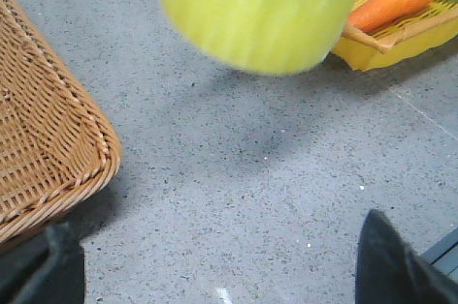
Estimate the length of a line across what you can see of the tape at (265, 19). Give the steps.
True span ≈ 9.8 cm
Opposite edges: (165, 10), (349, 10)
Apparent span = 349 − 165 = 184 px
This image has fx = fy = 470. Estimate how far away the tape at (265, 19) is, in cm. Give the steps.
Distance from the camera = focal length × true span / apparent span = 470 × 9.8 / 184 = 25.0 cm
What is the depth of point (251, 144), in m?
0.403
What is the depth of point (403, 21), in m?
0.489
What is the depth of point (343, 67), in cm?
47.4
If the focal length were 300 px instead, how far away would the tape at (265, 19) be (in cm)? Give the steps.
Distance from the camera = focal length × true span / apparent span = 300 × 9.8 / 184 = 16.0 cm
